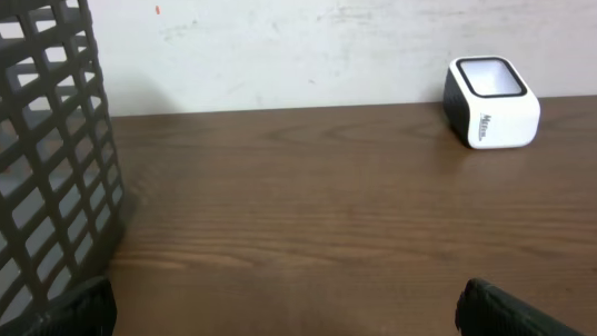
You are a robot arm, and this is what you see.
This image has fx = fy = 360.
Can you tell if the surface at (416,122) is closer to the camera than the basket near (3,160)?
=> no
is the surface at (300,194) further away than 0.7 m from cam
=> no
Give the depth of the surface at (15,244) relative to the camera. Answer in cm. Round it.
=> 19 cm
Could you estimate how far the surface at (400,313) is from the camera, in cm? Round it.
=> 28 cm
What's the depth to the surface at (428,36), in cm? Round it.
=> 56 cm
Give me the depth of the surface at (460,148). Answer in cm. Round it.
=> 49 cm
